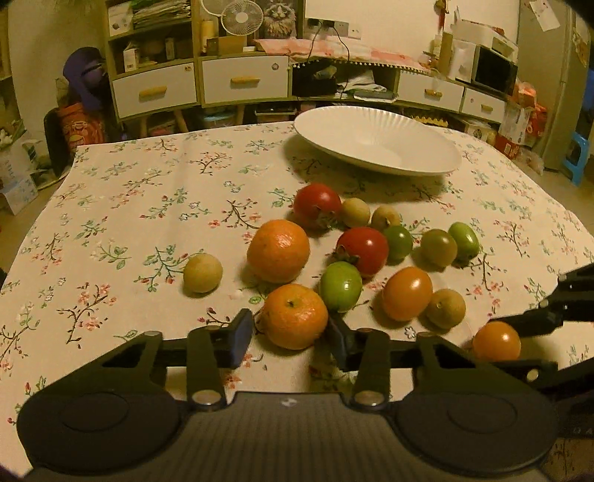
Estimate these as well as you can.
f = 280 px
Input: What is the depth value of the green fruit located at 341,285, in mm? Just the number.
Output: 160
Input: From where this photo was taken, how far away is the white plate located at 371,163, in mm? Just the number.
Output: 233
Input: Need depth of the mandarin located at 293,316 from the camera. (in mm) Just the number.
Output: 141
